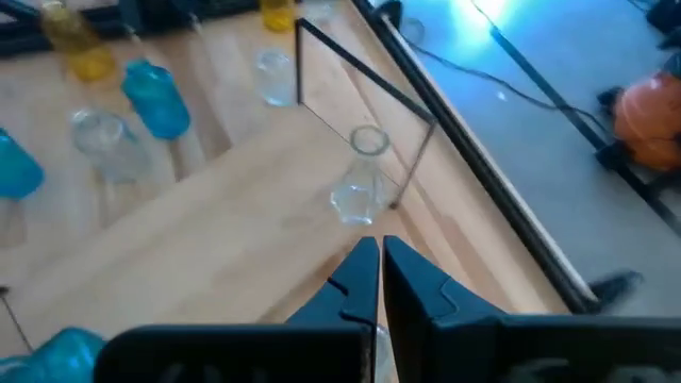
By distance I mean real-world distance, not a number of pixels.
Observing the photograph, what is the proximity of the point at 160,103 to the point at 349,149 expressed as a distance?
0.262m

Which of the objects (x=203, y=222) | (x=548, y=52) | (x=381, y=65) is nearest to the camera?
(x=203, y=222)

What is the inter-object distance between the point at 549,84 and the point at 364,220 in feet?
6.393

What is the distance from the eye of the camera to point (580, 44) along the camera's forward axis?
2109mm

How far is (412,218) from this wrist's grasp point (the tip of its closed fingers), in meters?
0.378

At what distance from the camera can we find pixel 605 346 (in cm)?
3.5

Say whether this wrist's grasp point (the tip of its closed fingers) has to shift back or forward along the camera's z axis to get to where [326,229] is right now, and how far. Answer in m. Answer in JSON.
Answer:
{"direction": "forward", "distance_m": 0.302}

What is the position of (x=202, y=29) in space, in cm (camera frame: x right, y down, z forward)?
(-27.0, -30.2, 63.8)

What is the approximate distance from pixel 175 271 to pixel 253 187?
130mm

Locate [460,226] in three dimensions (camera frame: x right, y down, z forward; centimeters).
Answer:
(15.6, 4.8, 47.9)

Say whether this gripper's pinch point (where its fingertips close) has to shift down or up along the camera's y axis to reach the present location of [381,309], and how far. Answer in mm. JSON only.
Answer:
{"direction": "down", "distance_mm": 116}

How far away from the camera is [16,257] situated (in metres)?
0.411

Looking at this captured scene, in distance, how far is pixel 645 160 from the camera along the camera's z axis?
1.540 metres

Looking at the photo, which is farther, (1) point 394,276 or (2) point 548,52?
(2) point 548,52

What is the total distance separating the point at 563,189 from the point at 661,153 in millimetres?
406

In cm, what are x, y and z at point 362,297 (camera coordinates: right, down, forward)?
(0.3, 2.0, 6.6)

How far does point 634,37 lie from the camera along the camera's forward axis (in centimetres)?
217.4

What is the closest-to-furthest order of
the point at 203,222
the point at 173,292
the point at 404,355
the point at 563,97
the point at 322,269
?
the point at 404,355 < the point at 173,292 < the point at 203,222 < the point at 322,269 < the point at 563,97

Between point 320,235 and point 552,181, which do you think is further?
point 552,181

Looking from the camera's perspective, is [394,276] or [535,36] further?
[535,36]

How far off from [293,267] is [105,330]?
19.4cm

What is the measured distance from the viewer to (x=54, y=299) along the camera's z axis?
1.152ft

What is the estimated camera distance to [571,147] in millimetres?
1687

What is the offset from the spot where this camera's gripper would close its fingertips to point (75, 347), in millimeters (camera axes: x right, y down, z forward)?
(-215, 98, 147)

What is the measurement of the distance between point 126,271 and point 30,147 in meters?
0.286

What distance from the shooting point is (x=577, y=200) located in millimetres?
1535

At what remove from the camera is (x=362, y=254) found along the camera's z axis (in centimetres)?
8.9
